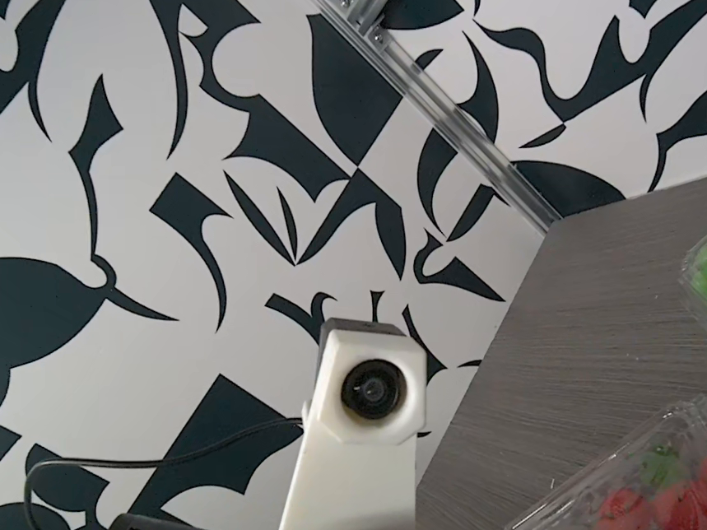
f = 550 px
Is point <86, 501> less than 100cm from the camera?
yes
